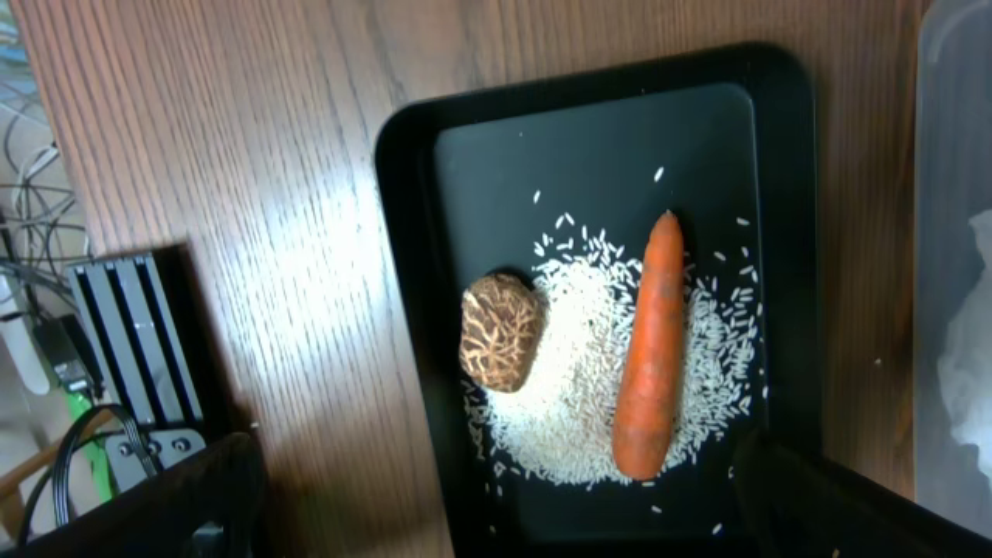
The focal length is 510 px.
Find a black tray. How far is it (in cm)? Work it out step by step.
Position in the image: (704, 113)
Edge pixels: (416, 357), (816, 286)
Span in pixels = sqrt((816 - 416)^2 + (357 - 286)^2) = 406 px
Physical span: about 18.8 cm
Distance = focal length * physical span / span in pixels = 510 * 18.8 / 406 = 23.6 cm
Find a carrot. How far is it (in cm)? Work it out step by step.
Position in the image: (653, 372)
Edge pixels: (634, 477), (678, 223)
Span in pixels = sqrt((678 - 634)^2 + (477 - 223)^2) = 258 px
Physical span: about 13.0 cm
Distance = focal length * physical span / span in pixels = 510 * 13.0 / 258 = 25.7 cm
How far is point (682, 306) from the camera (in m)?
0.24
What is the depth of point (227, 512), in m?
0.08
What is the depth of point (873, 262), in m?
0.24
